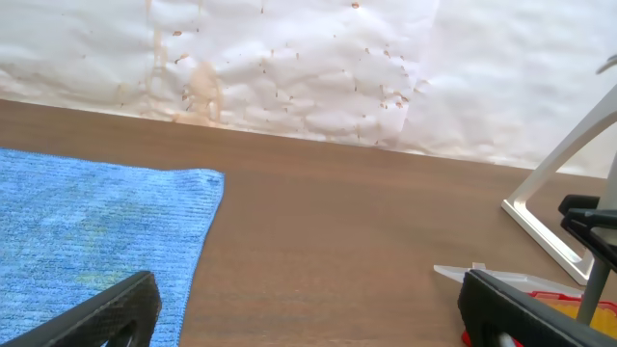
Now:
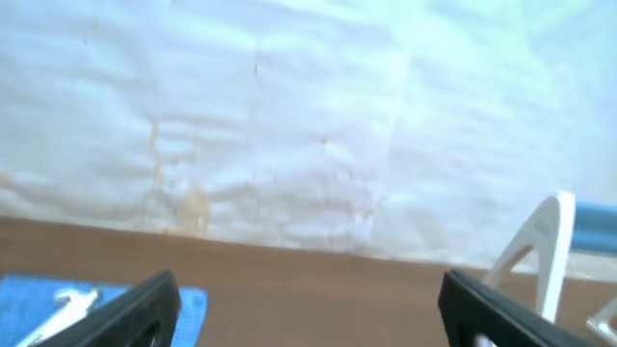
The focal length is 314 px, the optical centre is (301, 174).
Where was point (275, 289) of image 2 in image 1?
[298, 175]
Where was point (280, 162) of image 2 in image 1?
[302, 33]
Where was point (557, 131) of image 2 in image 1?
out of view
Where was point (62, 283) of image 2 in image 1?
[64, 158]
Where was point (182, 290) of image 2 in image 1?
[197, 169]
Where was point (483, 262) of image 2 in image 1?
[529, 161]
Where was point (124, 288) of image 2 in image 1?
[131, 166]
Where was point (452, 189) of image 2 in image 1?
[506, 72]
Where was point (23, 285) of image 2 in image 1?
[19, 158]
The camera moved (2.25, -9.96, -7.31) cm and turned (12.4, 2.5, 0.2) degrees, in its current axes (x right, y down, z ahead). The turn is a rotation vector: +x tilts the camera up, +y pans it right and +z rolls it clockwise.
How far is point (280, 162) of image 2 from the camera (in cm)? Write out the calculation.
In image 1: (302, 33)
Lens distortion: small
With the camera's turn undone = (302, 33) rotated by (-12.4, -2.5, -0.2) degrees = (288, 108)
Parallax in y = 108 - 162 = -54 px
Pixels from centre = 108 - 174 = -66 px
Depth = (focal length · move down - pixels from centre · move ahead) / parallax = (314 · (-9.96) - (-66) · (-7.31)) / (-54) = (-3127.44 - 482.46) / (-54) = -3609.9 / (-54) = 66.9 cm
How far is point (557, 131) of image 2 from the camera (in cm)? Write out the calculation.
In image 1: out of view, so can't triangulate
Depth by eye ≈ 71.3 cm
